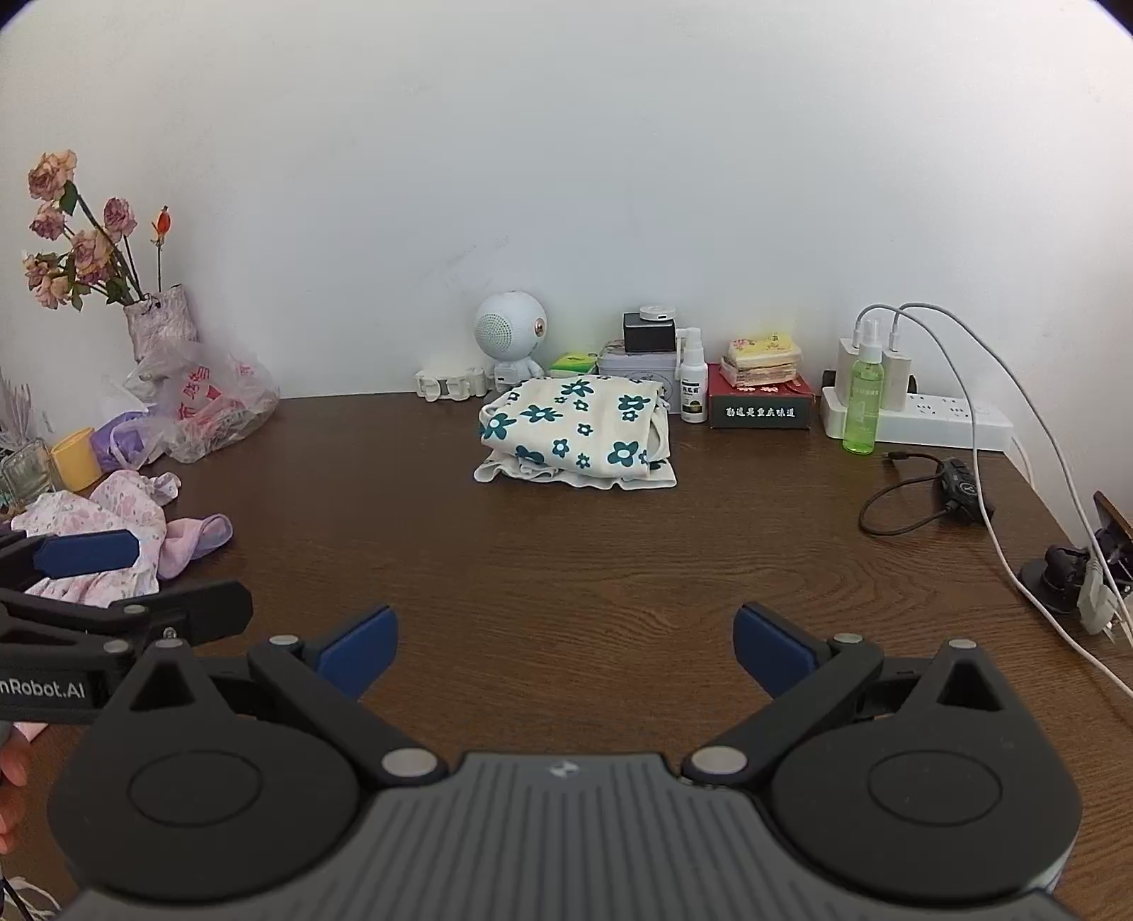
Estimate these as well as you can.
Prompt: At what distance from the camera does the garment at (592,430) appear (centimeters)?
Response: 44.7 centimeters

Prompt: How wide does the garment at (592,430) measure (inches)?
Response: 6.2 inches

